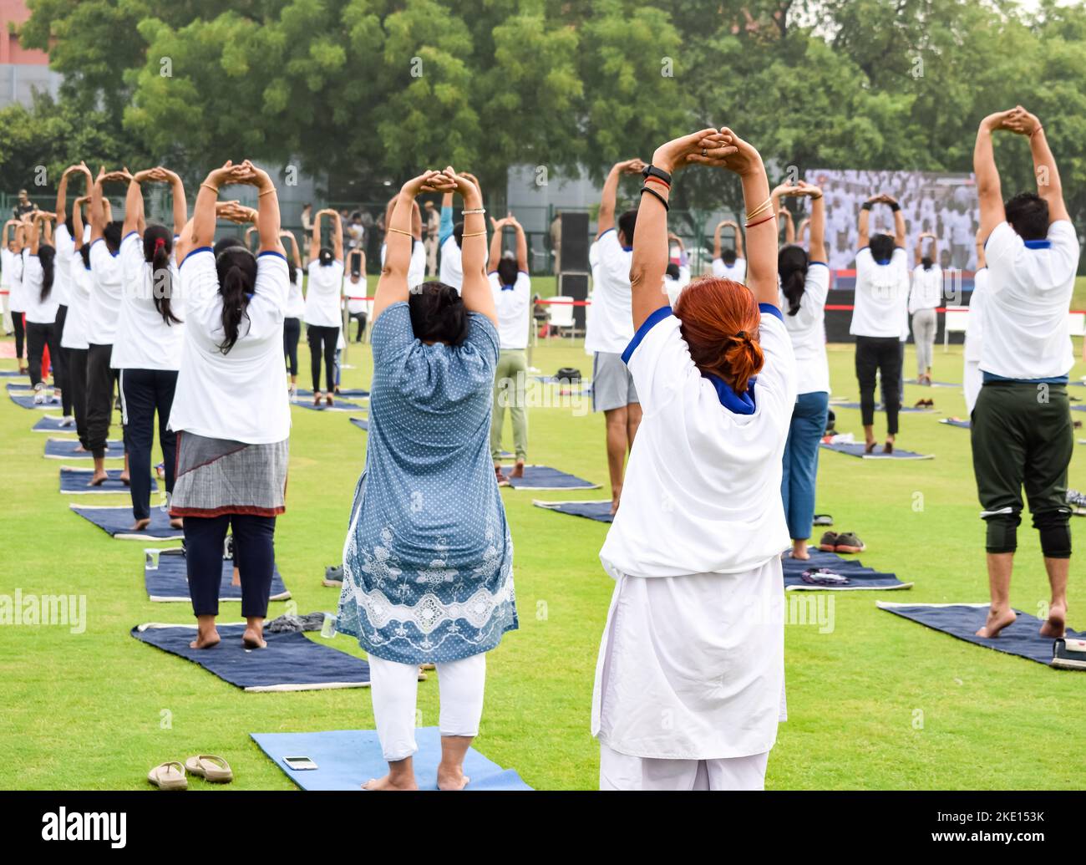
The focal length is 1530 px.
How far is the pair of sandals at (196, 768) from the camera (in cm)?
539.1
